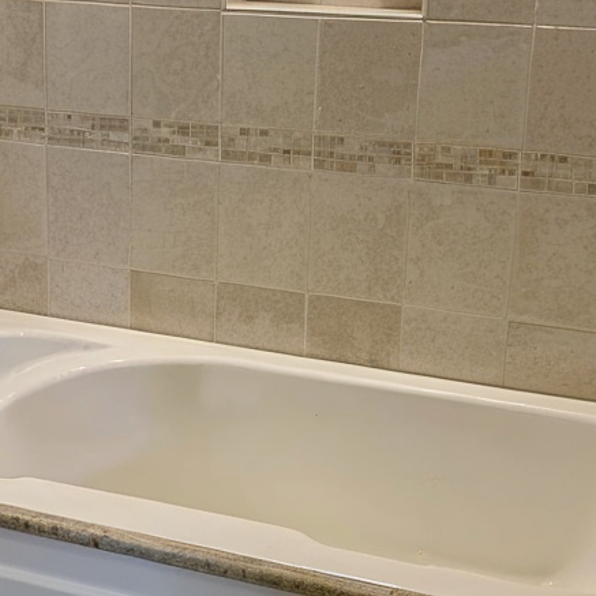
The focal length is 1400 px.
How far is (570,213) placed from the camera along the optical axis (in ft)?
8.87

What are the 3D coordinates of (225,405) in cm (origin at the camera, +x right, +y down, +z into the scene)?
(-15, 22, 292)

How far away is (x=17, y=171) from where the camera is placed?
9.98 ft

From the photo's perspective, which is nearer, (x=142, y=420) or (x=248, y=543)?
(x=248, y=543)

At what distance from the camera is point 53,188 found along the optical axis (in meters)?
3.03

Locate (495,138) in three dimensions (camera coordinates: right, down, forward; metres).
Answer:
(0.37, -0.30, 2.71)

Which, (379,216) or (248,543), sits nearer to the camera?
(248,543)

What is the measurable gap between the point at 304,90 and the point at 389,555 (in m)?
0.94

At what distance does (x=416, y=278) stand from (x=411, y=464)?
1.21 feet

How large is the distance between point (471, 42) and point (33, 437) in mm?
1164

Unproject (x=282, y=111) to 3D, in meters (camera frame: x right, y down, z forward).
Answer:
(-0.03, -0.37, 2.83)

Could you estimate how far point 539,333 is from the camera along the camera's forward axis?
9.13 feet

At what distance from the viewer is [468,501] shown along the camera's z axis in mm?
2784

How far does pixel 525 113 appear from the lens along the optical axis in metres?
2.68

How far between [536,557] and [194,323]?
0.86 meters

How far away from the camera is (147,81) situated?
290cm

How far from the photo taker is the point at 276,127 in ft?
9.31

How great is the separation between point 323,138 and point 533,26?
1.48 ft

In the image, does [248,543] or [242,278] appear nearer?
[248,543]

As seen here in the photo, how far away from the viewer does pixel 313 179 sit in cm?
284

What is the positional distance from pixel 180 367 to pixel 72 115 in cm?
59
